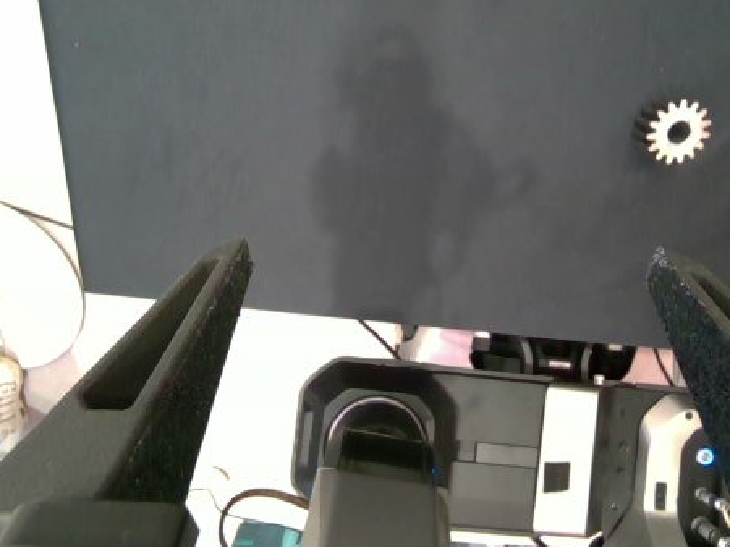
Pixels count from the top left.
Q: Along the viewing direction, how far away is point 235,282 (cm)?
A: 11.8cm.
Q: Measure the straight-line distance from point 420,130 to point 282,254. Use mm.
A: 141mm.
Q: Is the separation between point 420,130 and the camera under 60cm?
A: Yes.
